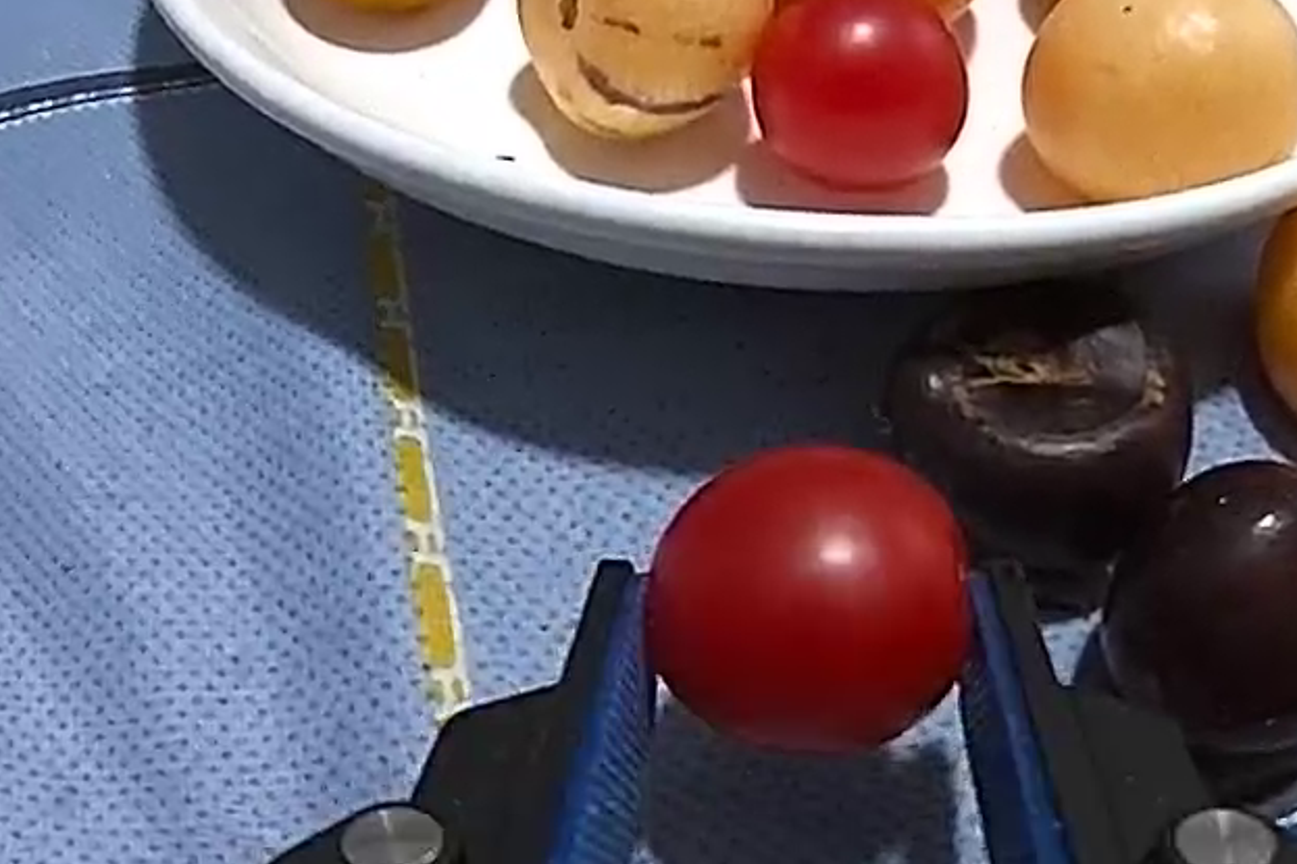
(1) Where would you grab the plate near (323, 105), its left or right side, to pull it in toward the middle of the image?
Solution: Right.
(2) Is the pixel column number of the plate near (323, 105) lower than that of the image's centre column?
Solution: Yes.
